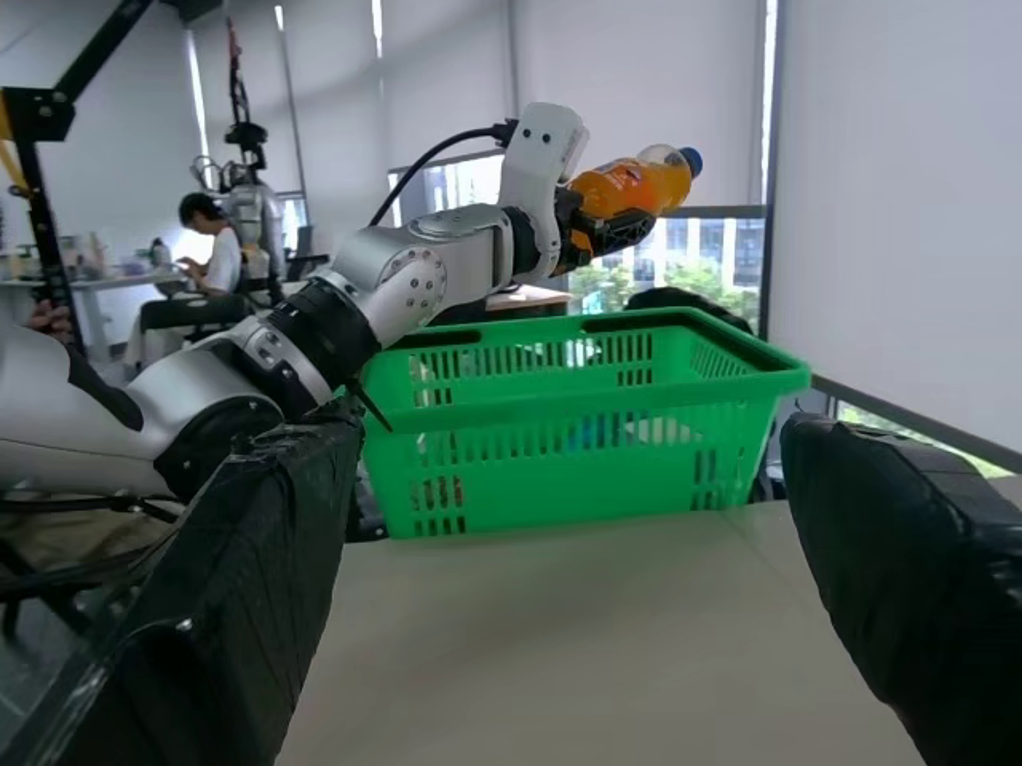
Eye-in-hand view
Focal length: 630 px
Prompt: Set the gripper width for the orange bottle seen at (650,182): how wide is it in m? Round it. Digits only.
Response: 0.04

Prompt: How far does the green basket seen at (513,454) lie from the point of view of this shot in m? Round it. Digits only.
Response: 0.52

